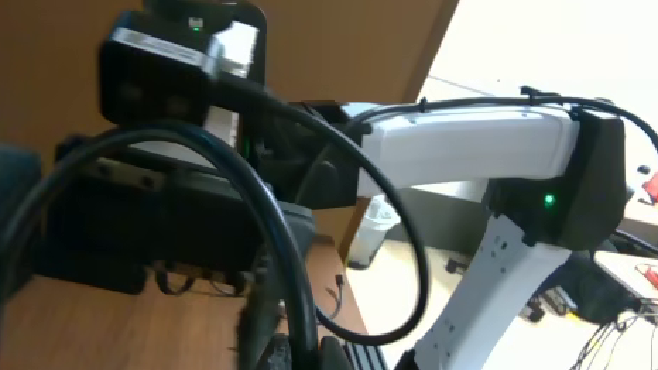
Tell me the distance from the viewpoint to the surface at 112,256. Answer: 8.5 inches
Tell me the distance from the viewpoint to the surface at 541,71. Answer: 103.5 inches
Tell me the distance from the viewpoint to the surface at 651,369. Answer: 94.8 inches
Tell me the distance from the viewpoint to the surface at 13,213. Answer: 6.3 inches
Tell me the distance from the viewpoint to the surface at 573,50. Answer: 102.5 inches
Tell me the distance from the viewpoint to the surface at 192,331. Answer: 26.3 inches
